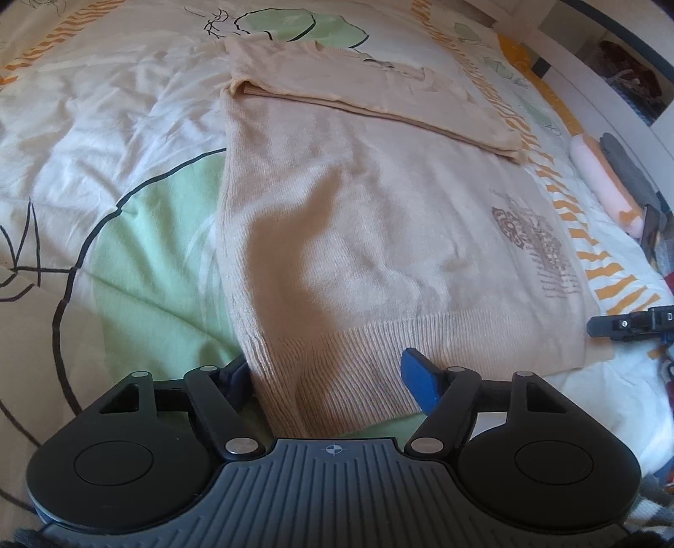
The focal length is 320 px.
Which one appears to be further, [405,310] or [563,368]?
[563,368]

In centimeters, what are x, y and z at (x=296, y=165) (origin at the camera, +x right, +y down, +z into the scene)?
(-2.4, -7.7, 19.6)

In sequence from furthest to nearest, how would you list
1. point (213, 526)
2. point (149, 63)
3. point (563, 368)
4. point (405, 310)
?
point (149, 63) → point (563, 368) → point (405, 310) → point (213, 526)

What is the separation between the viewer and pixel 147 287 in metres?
0.13

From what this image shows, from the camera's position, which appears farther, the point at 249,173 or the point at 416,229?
the point at 416,229

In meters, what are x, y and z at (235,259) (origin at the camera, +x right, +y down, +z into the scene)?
(-0.044, -0.011, 0.137)

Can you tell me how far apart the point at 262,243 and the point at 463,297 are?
0.12 m

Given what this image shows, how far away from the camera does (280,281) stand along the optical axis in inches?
5.84

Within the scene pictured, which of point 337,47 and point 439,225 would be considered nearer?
point 439,225

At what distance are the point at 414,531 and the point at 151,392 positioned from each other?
0.07 metres

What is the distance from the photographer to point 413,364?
0.392 feet

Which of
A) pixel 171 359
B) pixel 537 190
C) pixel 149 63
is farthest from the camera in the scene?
pixel 537 190

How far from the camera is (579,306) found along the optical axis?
0.24 meters

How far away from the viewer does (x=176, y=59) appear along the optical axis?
23.7cm

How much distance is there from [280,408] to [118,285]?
98 mm

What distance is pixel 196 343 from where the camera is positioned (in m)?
0.13

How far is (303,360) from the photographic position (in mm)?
133

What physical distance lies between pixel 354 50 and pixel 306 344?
42.5 cm

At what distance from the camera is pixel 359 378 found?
0.14 meters

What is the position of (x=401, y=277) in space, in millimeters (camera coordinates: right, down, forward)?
(39, -3, 176)

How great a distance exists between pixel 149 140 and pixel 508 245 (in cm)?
28.9

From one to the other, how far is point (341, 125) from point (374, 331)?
0.18 m

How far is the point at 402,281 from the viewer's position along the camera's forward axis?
0.17 m
